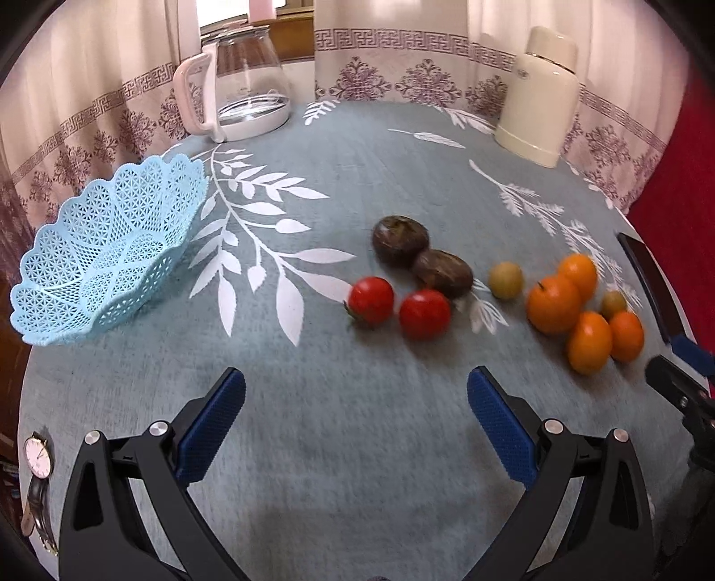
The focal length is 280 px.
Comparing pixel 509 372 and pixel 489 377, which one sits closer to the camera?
pixel 489 377

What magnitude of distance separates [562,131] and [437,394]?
1.507ft

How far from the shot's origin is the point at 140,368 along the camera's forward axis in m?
0.131

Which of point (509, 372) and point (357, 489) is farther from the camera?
point (509, 372)

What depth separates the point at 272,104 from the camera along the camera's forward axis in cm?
36.9

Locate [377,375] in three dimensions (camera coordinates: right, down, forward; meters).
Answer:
(0.012, 0.043, 0.140)

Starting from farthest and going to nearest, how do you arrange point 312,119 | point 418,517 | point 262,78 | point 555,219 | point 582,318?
point 262,78 > point 312,119 > point 555,219 > point 582,318 > point 418,517

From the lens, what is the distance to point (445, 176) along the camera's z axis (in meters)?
0.269

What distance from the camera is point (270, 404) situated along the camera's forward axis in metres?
0.127

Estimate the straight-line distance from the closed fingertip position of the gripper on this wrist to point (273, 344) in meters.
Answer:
0.050

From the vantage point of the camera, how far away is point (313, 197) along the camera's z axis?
0.785ft

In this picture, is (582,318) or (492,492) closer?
(492,492)

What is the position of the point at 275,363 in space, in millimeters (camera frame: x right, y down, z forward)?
(-43, 38, 142)

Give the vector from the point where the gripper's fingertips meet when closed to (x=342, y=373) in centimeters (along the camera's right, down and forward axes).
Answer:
(-0.6, 0.7, 0.9)

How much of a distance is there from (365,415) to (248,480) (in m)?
0.067

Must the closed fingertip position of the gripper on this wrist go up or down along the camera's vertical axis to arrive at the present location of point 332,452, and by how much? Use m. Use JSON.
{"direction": "down", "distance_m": 0.040}

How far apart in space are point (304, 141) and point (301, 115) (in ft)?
0.456

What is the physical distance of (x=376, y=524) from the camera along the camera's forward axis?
0.091 metres

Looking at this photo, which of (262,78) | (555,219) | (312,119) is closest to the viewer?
(555,219)

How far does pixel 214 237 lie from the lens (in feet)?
0.681

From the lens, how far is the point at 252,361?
142 millimetres

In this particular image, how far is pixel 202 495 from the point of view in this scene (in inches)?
3.59

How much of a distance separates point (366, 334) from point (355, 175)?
0.593 feet

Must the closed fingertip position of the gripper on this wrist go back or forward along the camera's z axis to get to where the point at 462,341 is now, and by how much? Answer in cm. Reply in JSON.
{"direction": "forward", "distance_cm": 2.2}

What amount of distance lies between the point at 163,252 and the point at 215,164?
23.2 cm

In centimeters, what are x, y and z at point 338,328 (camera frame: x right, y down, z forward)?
(-1.0, 2.0, 15.8)

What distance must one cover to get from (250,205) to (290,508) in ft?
0.779
